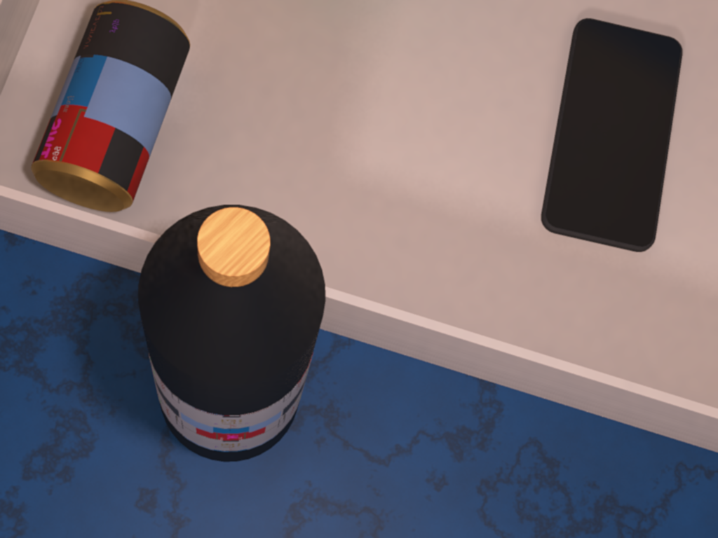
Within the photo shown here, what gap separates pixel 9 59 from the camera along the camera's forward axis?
90.2cm

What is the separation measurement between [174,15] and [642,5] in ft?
1.078

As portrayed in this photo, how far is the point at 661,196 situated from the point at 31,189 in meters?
0.417

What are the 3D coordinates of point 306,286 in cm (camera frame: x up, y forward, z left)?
(-0.8, 63.0, 2.4)

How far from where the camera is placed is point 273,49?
935 millimetres

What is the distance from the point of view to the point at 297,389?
2.417ft

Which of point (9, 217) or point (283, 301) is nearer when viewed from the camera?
point (283, 301)

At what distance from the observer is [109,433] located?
33.57 inches

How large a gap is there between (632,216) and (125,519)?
0.383m

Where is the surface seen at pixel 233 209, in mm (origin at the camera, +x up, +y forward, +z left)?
(25, 575, 53)

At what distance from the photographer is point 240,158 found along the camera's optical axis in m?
0.910

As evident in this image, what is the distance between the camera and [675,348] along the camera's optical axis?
901 millimetres

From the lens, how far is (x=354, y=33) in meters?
0.944

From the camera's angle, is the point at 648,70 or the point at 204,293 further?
the point at 648,70

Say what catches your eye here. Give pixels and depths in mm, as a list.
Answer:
- phone (613, 136): 932 mm
- bottle (231, 327): 605 mm

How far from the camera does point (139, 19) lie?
86.0cm

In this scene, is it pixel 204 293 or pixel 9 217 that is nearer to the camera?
pixel 204 293

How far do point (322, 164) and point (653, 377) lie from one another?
25.8 centimetres
